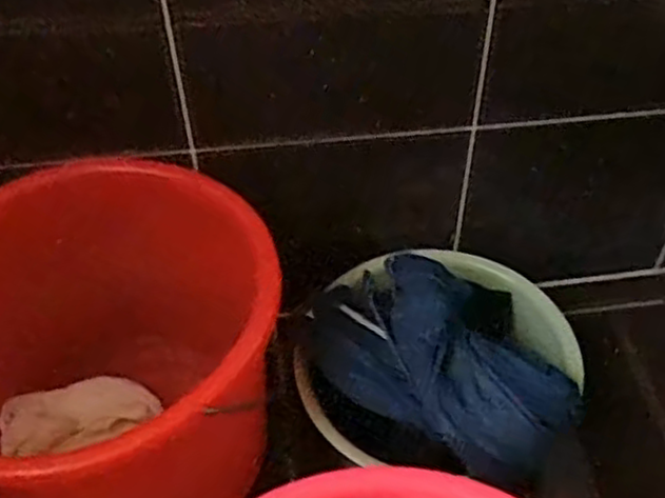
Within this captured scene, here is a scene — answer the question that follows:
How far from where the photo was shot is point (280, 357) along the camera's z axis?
849 millimetres

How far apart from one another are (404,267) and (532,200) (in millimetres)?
315

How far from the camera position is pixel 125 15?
76.1 cm

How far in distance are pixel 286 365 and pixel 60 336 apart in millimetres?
259

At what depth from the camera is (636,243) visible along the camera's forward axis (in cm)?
109.0

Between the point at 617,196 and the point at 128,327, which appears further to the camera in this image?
the point at 617,196

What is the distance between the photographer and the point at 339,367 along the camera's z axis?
32.21 inches

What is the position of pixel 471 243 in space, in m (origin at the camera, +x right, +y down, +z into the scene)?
(0.205, -0.007, 1.154)

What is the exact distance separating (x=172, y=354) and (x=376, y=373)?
0.268 metres

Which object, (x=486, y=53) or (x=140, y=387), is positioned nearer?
(x=486, y=53)

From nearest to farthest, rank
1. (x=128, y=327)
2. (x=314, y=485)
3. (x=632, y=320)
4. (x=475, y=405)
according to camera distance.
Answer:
(x=314, y=485), (x=475, y=405), (x=128, y=327), (x=632, y=320)

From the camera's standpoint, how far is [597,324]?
99.3cm

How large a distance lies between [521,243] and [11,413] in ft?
2.292

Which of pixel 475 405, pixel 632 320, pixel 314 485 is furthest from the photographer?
pixel 632 320

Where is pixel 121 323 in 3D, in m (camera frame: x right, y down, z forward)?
(-0.235, 0.085, 0.903)

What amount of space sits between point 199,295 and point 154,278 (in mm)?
52

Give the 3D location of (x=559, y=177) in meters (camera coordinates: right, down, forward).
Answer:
(0.299, -0.094, 1.030)

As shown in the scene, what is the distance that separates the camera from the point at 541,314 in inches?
35.85

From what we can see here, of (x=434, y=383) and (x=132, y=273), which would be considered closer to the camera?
(x=434, y=383)

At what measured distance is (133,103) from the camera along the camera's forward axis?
32.85 inches

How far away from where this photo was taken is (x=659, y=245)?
1.082 metres

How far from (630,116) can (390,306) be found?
0.352 m

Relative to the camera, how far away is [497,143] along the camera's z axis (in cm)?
101.2
